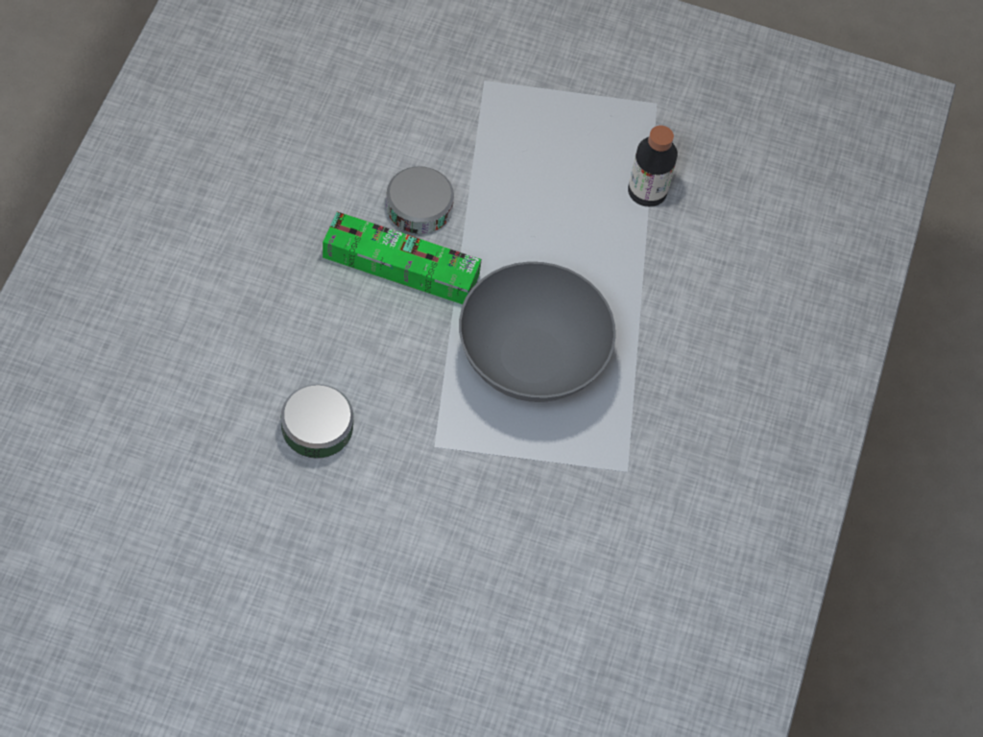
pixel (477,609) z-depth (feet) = 7.2
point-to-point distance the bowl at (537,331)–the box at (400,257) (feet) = 0.6
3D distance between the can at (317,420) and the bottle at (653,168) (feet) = 1.7
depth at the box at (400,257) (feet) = 7.8
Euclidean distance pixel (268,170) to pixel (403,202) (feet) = 0.6
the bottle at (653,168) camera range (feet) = 7.9
